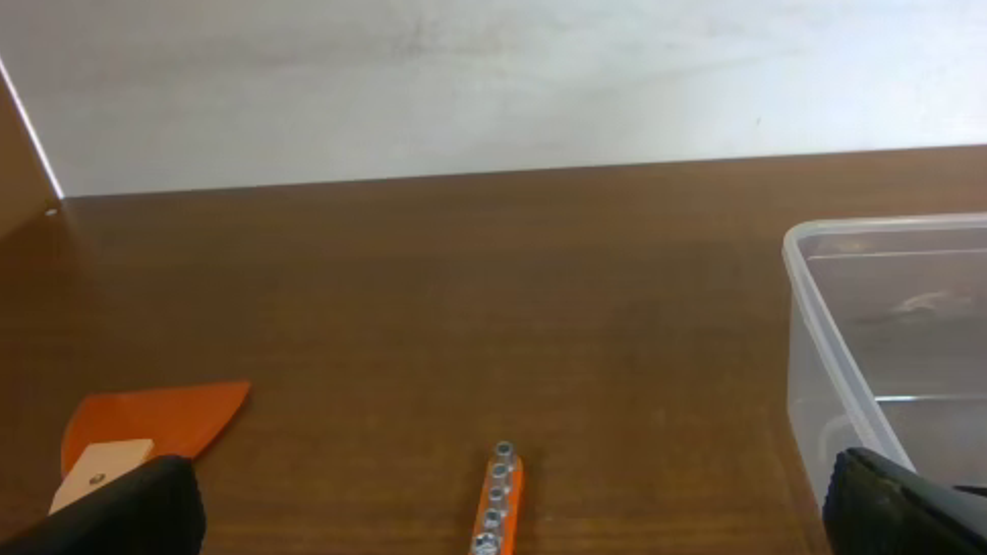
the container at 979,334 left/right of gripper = right
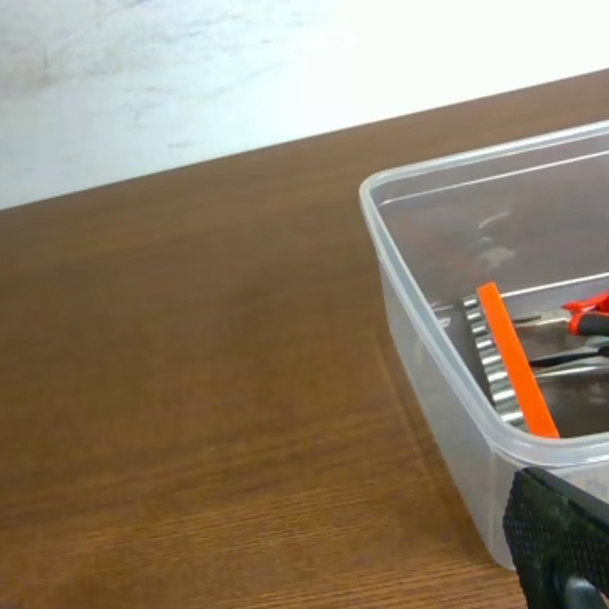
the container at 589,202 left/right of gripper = right
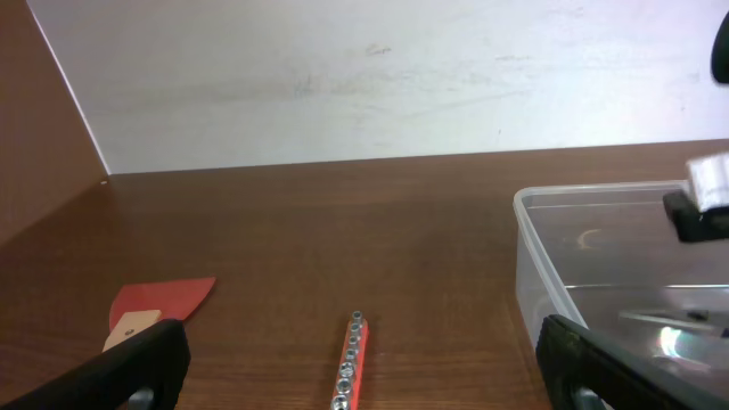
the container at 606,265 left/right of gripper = right
